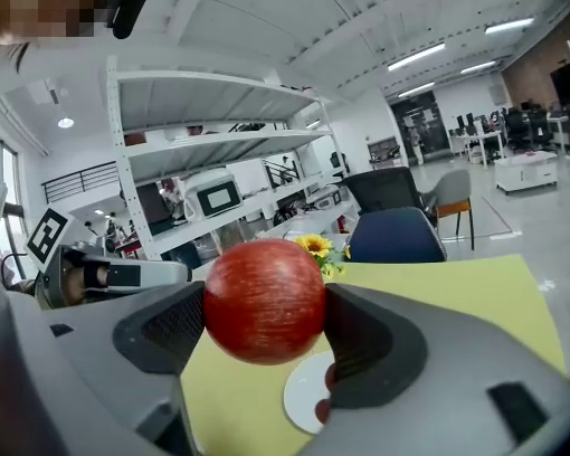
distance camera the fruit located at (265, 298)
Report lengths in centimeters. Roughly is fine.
8 centimeters

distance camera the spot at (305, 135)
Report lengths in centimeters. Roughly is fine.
135 centimeters

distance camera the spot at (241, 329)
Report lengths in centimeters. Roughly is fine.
8 centimeters

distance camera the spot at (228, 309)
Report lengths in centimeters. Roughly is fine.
8 centimeters

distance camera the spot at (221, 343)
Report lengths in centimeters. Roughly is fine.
8 centimeters

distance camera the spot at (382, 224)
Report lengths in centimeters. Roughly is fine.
73 centimeters

